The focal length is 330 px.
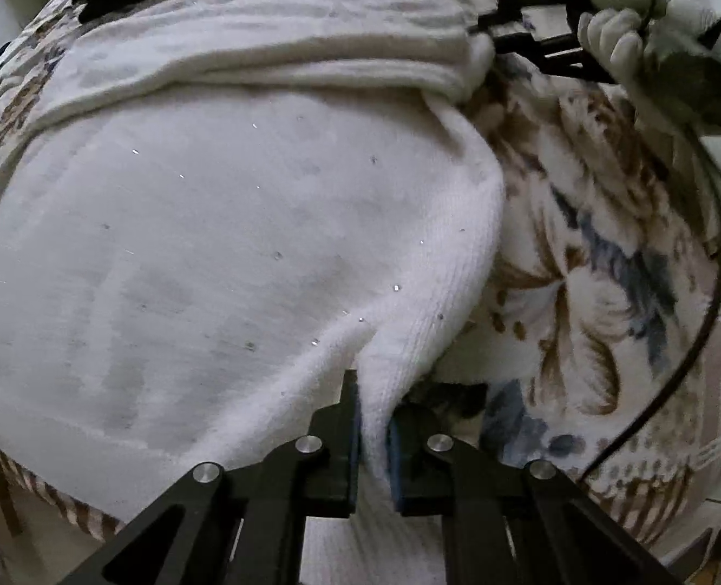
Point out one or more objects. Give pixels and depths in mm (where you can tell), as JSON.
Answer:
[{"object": "white knit garment", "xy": [215, 248], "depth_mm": 157}, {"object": "folded band", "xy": [269, 59]}, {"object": "black cable", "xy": [705, 338]}, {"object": "floral blanket", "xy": [599, 270], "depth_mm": 179}]

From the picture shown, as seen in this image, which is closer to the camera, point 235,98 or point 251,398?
point 251,398

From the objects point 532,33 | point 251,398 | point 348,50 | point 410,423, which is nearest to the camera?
point 410,423

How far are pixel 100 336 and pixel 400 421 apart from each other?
164mm

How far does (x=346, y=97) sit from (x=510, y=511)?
0.22 metres

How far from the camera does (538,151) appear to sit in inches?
7.91

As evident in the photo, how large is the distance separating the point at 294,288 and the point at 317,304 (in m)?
0.01

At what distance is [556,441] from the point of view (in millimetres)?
150

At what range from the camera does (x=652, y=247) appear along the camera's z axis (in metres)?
0.18

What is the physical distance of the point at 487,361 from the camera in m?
0.16

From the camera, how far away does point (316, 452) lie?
7.6 centimetres

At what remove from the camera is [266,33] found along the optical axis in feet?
0.59

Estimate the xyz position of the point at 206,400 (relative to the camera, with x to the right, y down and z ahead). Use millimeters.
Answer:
(-72, 50, 137)

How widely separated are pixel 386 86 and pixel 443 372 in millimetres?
173

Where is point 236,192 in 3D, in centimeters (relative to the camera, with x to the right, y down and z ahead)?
(-6.7, -5.4, 16.5)

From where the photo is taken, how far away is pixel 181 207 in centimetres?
16.3

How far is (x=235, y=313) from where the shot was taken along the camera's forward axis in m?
0.15

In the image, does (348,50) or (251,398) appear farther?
(348,50)
